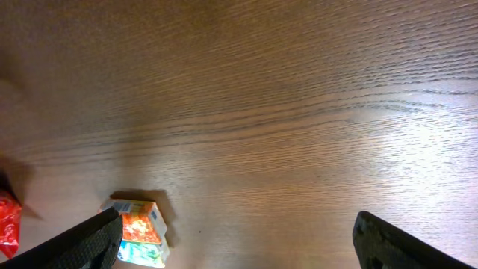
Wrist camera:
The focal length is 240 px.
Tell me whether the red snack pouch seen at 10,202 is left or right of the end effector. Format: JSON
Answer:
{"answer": "left"}
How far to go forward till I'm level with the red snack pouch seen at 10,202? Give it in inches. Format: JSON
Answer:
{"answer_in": 8.2}
